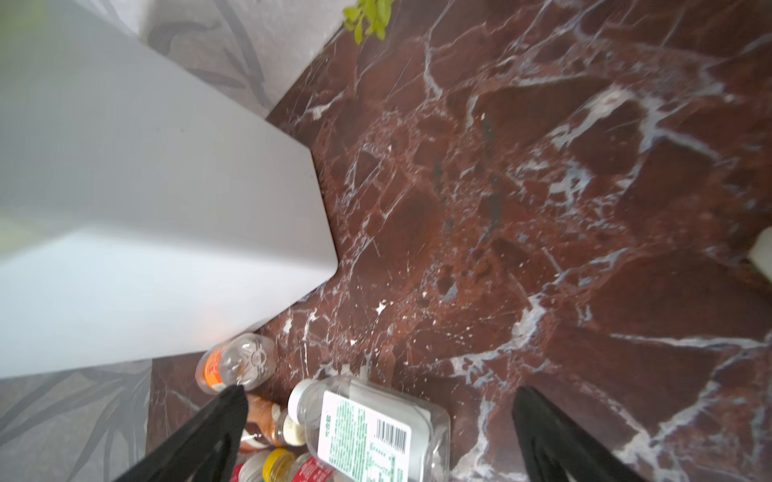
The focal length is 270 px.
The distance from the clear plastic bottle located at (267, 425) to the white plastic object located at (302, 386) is 6.8 centimetres.
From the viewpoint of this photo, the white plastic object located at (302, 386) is 28.0 centimetres away.
